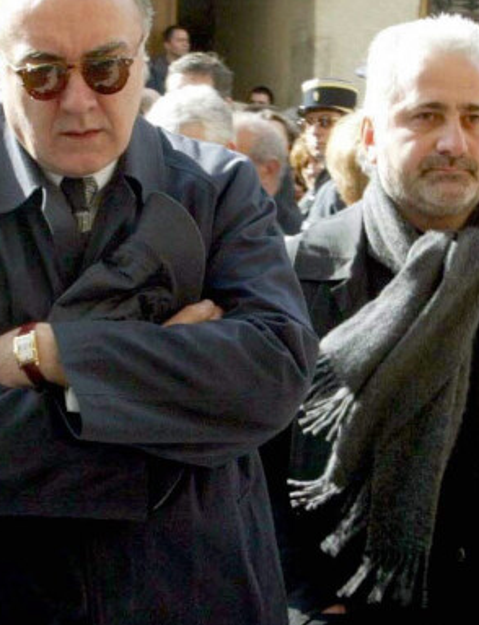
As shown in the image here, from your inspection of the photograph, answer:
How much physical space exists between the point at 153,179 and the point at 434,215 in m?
0.90

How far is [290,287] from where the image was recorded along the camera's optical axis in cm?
334

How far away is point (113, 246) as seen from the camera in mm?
3179

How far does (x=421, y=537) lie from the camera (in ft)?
12.3

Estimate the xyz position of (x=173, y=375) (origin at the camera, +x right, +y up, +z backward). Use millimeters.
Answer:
(-103, -98, -3065)

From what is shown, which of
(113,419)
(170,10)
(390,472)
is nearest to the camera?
(113,419)

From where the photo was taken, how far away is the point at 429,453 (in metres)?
3.78

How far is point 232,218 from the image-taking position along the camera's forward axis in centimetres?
332

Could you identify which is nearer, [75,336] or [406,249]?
[75,336]

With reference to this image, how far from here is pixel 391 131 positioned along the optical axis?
13.2 feet

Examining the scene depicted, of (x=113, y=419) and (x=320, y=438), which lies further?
(x=320, y=438)

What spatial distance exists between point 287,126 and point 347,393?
22.9 ft

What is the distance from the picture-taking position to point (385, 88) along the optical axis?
13.3 ft

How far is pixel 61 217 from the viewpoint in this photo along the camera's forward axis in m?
3.14

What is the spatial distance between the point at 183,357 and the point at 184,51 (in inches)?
495

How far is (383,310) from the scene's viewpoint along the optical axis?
12.8 feet

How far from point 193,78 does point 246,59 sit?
10.4m

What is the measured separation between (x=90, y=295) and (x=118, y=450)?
26cm

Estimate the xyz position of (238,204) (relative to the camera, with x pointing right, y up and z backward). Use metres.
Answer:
(0.00, 0.18, -3.33)

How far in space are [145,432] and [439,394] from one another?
3.16 feet

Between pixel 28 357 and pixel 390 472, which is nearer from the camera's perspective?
pixel 28 357

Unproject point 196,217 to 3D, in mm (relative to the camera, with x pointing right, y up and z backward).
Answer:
(-72, 159, -3290)

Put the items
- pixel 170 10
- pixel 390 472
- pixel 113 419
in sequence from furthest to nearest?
pixel 170 10 → pixel 390 472 → pixel 113 419
